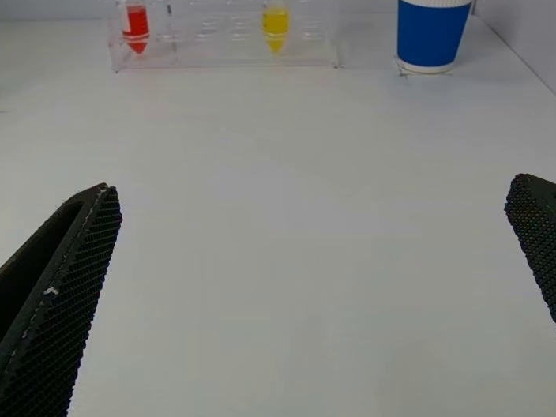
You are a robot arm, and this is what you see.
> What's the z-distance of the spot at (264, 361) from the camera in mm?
243mm
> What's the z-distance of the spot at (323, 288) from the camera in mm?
280mm
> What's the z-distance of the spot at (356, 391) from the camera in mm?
229mm
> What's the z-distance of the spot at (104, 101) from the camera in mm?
478mm
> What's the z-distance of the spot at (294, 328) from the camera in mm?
259mm
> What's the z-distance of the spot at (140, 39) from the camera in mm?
536mm
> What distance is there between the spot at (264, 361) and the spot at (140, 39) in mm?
408mm
